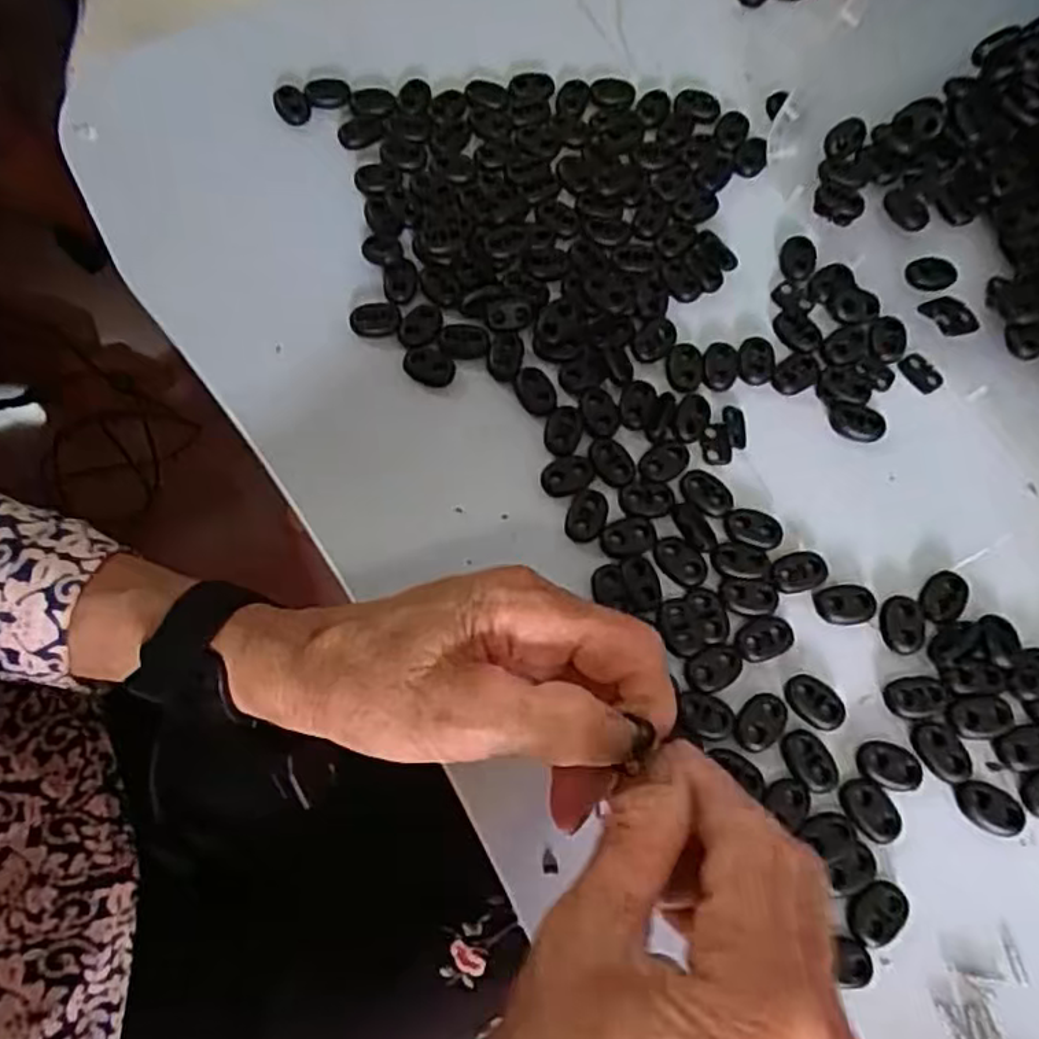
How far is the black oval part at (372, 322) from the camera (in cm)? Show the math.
Opposite edges: (349, 319), (402, 319)
True span ≈ 2.3 cm
Span in the image = 402 - 349 = 53 px
Focal length ≈ 820 px
Depth = focal length × true span / span in the image = 820 × 2.3 / 53 = 35.6 cm
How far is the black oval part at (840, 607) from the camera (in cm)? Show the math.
Opposite edges: (814, 606), (877, 604)
True span ≈ 2.4 cm
Span in the image = √((877 - 814)² + (606 - 604)²) = 63 px
Depth = focal length × true span / span in the image = 820 × 2.4 / 63 = 31.2 cm
